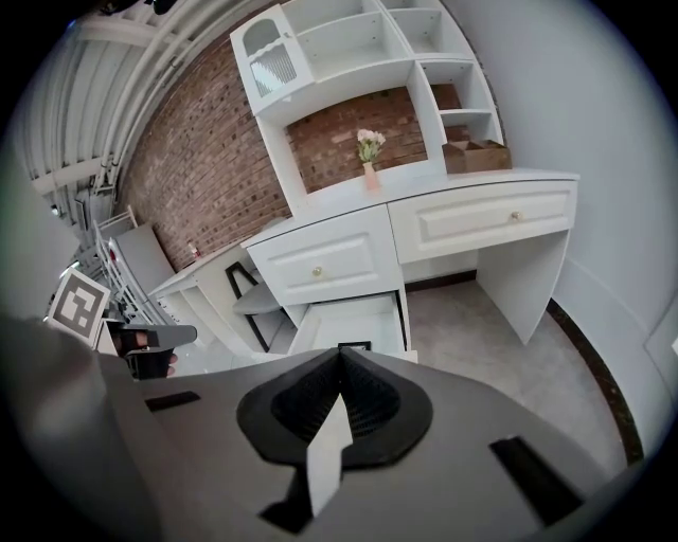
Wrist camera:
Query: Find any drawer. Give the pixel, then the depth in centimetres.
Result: (350, 318), 62.0cm
